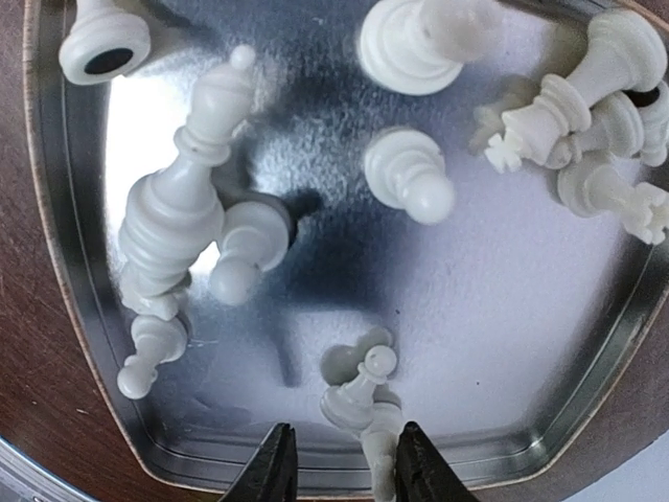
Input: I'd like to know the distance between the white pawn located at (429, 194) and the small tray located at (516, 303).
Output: Looks like 5.8 cm.
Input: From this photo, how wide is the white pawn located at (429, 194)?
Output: Around 1.5 cm across.
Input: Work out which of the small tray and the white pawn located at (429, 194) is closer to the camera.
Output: The white pawn is closer to the camera.
